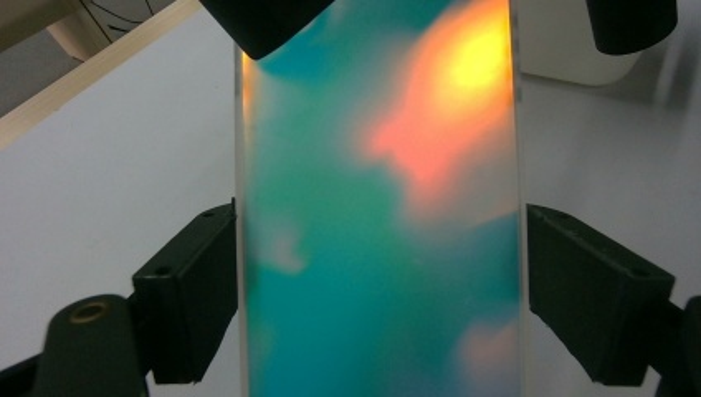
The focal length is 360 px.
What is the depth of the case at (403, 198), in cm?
8.2
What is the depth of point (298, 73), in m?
0.081
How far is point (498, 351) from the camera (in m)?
0.083
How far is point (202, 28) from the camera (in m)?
0.369
